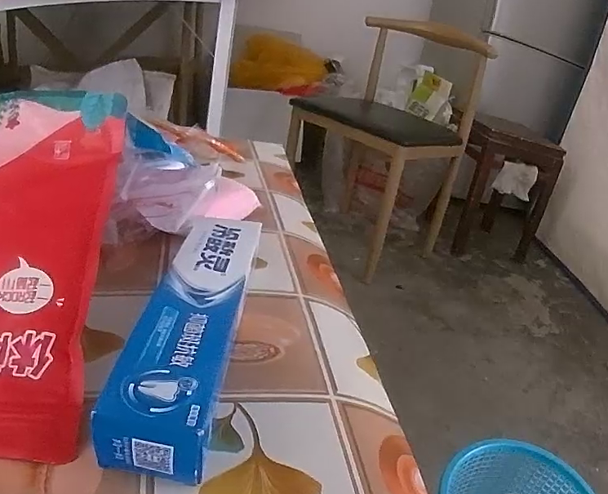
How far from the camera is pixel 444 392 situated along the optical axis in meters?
1.014

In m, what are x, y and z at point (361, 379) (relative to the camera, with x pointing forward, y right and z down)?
(0.285, 0.034, 0.076)

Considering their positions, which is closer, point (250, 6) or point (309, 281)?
point (309, 281)

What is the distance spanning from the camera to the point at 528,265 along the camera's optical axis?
5.575 ft

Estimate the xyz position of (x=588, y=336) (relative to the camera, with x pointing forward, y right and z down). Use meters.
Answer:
(1.357, 0.881, 0.226)

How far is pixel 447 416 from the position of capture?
0.947 metres

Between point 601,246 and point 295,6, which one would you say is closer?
point 601,246

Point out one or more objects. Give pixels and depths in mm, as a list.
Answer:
- white side table [41,1]: 935 mm
- blue toothpaste box [188,352]: 219 mm

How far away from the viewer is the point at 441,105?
190.9cm

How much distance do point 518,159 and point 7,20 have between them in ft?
7.039

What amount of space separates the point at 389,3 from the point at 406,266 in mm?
1518

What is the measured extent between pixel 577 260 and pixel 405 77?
1.198 m

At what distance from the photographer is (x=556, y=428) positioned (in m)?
0.965

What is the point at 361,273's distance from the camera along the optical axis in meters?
1.408

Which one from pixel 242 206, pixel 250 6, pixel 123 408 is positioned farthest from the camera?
pixel 250 6

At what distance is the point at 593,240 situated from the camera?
1.586m

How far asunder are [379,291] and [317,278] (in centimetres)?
97.6

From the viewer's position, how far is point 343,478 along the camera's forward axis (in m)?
0.210
